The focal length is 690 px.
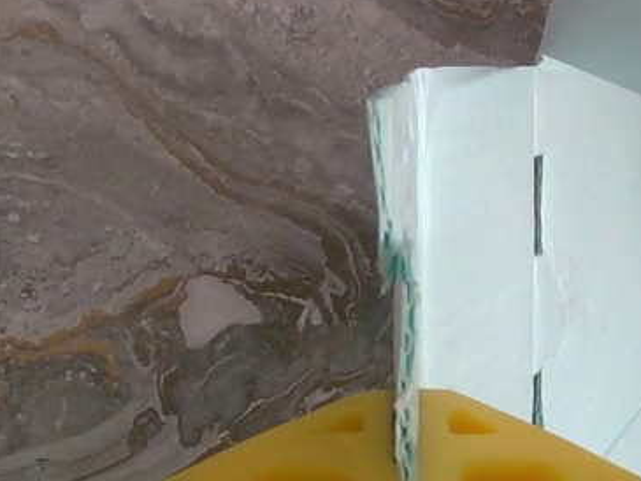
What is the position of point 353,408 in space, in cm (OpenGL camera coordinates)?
(0.4, -2.0, -8.6)

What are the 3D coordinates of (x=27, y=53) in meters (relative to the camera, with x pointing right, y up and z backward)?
(-0.079, 0.051, -0.192)

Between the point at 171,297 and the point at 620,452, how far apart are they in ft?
0.42

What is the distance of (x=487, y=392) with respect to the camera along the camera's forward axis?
12.5 cm

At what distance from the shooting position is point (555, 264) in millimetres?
142

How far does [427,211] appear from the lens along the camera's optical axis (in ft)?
0.34

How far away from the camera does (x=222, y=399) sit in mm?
183

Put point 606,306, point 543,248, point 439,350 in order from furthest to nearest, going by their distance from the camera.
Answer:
point 606,306
point 543,248
point 439,350

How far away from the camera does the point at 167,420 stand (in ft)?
0.58

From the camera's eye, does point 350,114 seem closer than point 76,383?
No

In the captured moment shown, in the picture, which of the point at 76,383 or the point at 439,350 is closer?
the point at 439,350

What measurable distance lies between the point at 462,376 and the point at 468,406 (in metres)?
0.03

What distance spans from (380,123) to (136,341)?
10.9cm

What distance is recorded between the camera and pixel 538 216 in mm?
133

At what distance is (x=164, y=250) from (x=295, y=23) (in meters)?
0.09

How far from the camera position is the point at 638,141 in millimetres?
170

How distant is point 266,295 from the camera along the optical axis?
0.20 meters

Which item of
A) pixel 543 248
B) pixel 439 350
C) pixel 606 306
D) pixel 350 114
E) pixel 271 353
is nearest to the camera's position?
pixel 439 350

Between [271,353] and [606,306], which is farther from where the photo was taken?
[271,353]

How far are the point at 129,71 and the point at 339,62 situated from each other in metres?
0.07

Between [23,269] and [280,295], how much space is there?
6.5 centimetres

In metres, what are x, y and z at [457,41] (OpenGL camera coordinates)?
(0.054, 0.079, -0.265)

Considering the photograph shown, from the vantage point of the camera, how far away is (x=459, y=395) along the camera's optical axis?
8.8 centimetres
